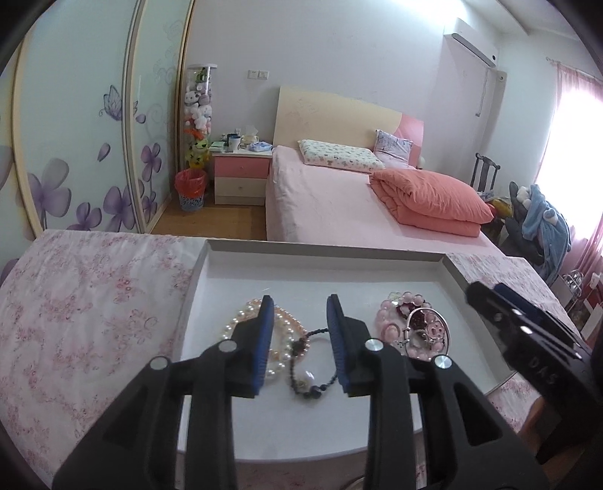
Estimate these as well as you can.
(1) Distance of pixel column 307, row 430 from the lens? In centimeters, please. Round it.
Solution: 13 cm
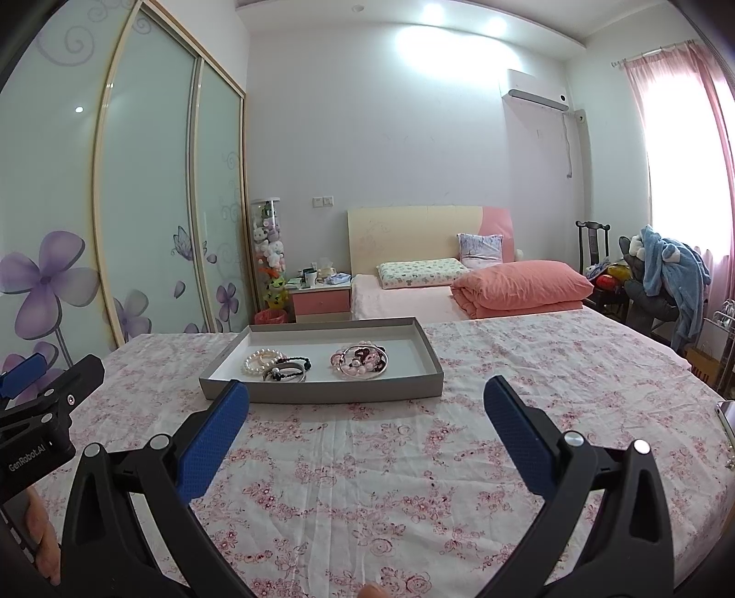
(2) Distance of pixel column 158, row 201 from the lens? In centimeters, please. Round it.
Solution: 107 cm
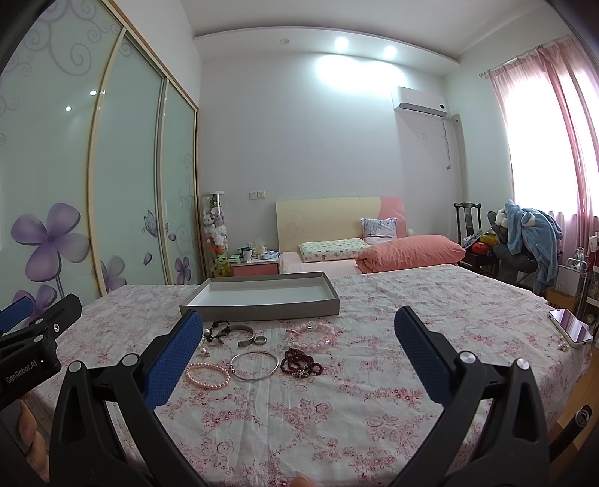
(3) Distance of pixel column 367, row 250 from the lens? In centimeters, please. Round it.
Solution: 159 cm
